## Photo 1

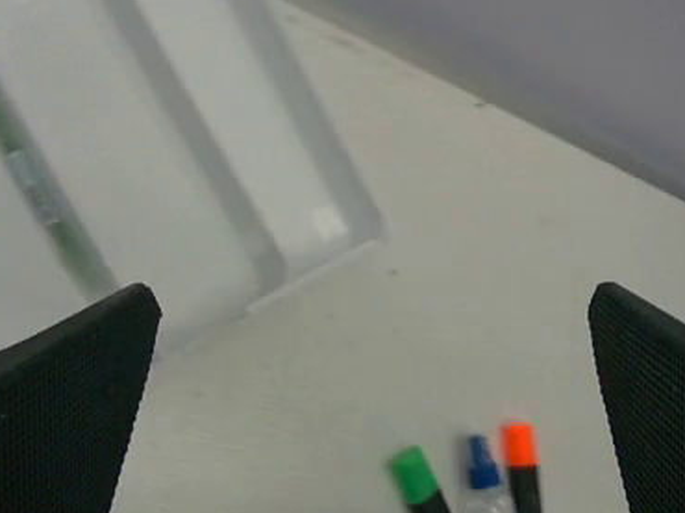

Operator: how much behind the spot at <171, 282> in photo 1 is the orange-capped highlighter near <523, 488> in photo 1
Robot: 93 mm
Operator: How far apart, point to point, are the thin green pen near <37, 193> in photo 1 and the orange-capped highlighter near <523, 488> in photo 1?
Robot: 410 mm
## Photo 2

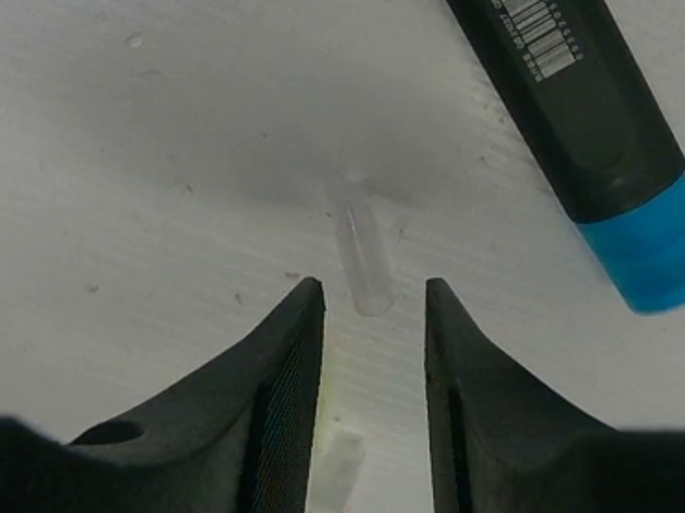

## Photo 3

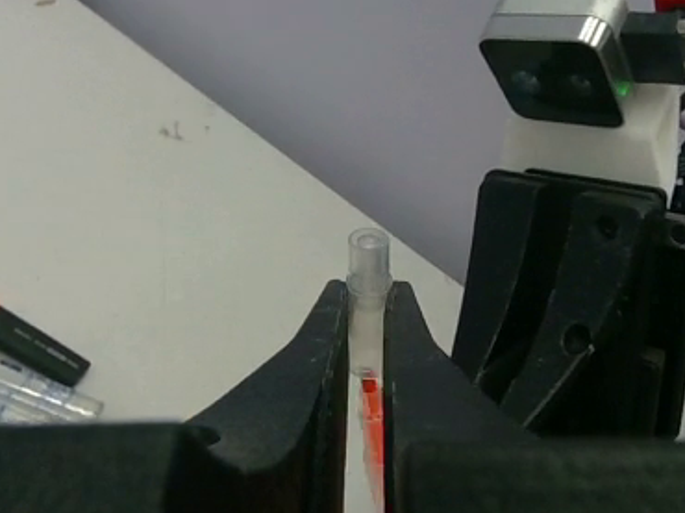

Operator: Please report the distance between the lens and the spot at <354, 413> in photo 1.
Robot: 524 mm
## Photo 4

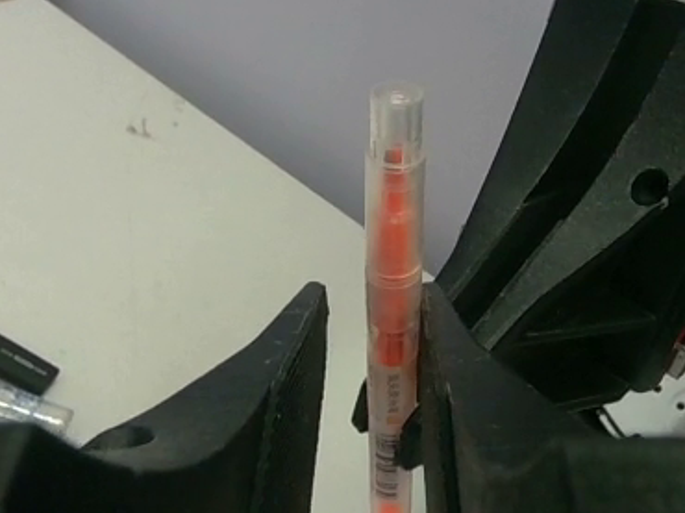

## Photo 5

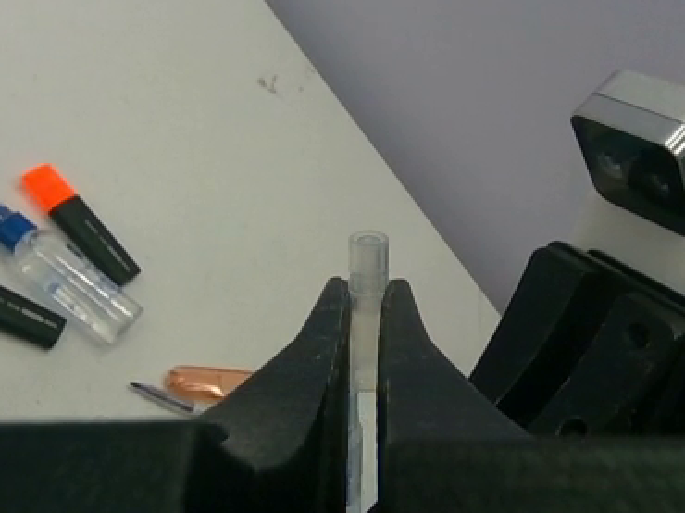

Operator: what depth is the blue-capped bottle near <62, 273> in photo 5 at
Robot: 492 mm
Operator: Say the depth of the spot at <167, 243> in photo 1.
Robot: 480 mm
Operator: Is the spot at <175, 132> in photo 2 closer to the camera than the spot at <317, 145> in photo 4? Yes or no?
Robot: yes
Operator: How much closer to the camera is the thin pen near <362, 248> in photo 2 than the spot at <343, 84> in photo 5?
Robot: 722 mm
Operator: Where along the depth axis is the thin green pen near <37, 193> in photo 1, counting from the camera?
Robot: 445 mm
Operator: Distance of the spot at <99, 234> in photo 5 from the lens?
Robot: 535 mm
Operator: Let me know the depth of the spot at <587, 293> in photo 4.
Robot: 179 mm
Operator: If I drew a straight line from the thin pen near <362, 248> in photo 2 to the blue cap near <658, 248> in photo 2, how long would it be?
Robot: 68 mm
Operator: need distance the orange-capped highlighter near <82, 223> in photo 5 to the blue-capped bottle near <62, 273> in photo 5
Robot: 53 mm
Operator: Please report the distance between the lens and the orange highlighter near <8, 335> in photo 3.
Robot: 492 mm
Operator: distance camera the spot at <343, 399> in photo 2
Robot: 206 mm
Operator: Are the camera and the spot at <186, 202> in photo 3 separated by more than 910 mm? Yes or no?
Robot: no
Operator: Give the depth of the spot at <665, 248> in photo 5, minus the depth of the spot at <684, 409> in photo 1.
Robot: 115 mm
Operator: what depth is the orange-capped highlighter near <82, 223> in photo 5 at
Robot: 532 mm
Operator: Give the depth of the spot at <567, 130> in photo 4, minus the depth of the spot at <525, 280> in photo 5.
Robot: -62 mm
